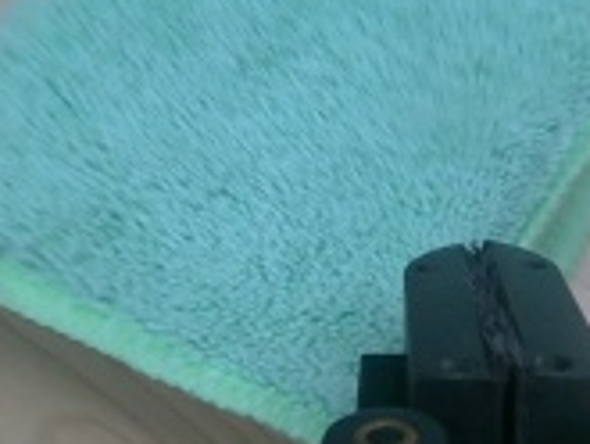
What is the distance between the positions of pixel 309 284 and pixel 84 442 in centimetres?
4.8

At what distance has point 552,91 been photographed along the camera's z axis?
0.150 meters

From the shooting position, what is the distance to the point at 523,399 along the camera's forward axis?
71mm

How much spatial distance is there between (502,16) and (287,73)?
4.7 centimetres

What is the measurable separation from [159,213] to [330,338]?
1.74 inches

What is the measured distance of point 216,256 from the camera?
0.142m

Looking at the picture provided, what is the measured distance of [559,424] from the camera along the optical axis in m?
0.070

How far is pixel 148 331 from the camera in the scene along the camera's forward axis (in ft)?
0.439

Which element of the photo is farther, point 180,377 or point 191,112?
point 191,112

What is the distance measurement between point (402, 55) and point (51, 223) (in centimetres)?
7.6

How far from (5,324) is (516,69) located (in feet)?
0.362

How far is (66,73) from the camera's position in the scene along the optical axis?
0.177 metres

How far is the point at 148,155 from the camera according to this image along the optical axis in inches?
6.29

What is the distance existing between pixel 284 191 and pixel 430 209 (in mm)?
28

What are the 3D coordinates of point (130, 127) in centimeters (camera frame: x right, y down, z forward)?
(-3.3, -1.9, 16.6)

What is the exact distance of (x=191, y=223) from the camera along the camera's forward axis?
0.483 ft

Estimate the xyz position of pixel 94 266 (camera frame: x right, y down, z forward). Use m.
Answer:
(-0.035, 0.008, 0.144)

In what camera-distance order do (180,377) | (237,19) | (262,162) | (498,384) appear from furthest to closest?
(237,19) > (262,162) > (180,377) > (498,384)

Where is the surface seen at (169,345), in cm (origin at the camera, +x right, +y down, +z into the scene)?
(-2.0, 2.0, 13.1)

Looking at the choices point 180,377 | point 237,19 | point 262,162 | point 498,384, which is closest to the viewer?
point 498,384

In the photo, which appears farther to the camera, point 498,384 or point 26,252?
point 26,252

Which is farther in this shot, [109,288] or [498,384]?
[109,288]

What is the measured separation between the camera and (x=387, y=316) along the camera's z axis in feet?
0.415
